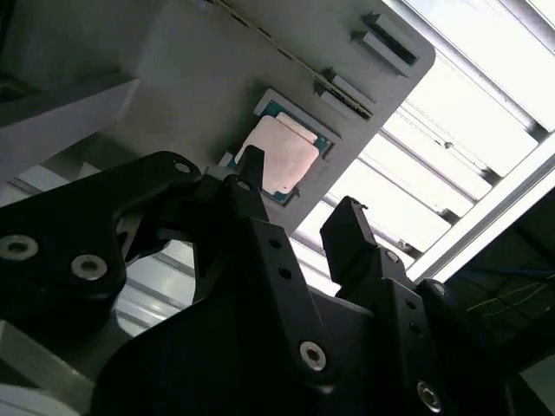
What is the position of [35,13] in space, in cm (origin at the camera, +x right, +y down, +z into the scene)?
(-13.6, -10.9, 19.3)

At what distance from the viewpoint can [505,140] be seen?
235 millimetres

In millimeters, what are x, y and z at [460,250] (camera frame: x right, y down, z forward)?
(149, 35, 274)

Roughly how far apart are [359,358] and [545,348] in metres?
1.43

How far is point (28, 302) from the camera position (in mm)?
55

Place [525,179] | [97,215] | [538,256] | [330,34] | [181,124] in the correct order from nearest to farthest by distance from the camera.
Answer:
[97,215] → [330,34] → [181,124] → [525,179] → [538,256]

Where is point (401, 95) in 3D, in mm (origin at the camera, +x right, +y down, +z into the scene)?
(78, -69, 213)

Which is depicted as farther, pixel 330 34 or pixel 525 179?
pixel 525 179

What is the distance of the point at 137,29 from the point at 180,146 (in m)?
0.07

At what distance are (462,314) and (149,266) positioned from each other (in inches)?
9.55

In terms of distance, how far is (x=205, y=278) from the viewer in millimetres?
98

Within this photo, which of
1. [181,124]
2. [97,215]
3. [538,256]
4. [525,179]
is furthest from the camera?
[538,256]

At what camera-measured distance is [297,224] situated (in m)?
0.26

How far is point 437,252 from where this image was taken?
276mm

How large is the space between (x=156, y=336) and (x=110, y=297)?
11mm

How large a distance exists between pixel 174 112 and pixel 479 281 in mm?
1405

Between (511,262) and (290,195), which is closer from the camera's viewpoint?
(290,195)

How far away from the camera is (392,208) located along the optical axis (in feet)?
0.85

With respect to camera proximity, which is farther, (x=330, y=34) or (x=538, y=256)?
(x=538, y=256)

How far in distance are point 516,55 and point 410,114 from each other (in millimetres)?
70

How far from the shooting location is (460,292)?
1.32 metres

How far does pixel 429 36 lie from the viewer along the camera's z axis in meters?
0.20

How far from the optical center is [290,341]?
61 mm
